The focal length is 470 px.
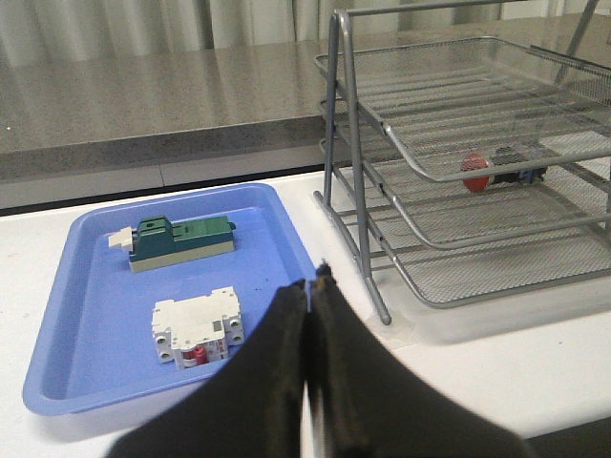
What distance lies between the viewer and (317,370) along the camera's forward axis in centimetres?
9.9

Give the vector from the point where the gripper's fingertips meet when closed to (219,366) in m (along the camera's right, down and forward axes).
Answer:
(-0.069, 0.092, 0.259)

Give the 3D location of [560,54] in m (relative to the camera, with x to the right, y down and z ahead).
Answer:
(0.284, -0.173, 0.530)

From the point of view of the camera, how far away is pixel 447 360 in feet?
1.341

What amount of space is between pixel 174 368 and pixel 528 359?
30.3cm

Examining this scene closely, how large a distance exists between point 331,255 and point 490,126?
21.8 centimetres

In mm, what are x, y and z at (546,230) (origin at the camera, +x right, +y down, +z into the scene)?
(210, 18, 415)

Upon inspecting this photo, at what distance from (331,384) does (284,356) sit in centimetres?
1.0

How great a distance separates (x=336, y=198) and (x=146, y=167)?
276mm

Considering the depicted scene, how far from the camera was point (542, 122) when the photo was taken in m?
0.471

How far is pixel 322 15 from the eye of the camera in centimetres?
114.5

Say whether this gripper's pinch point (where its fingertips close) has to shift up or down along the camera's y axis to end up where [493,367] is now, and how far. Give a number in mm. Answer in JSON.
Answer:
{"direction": "down", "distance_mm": 100}

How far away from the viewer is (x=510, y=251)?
1.710ft

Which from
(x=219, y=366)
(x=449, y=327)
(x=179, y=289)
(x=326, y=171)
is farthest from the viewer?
(x=326, y=171)

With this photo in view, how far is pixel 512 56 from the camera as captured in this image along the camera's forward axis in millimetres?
601

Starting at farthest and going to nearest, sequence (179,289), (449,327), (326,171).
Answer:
(326,171), (179,289), (449,327)

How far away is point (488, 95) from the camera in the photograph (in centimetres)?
53.8

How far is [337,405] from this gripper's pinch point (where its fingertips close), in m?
0.054

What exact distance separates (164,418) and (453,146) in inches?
15.76

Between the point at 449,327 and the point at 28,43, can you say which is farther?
the point at 28,43

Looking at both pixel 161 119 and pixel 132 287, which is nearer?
pixel 132 287

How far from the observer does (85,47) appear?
1.044 metres

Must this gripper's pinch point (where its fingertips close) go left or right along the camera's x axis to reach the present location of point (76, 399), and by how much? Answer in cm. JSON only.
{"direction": "left", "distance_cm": 17.0}

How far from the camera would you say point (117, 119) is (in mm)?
710

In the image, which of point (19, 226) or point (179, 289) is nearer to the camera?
point (179, 289)

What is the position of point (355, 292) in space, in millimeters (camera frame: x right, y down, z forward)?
(52, 86, 490)

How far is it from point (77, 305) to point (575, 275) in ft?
1.585
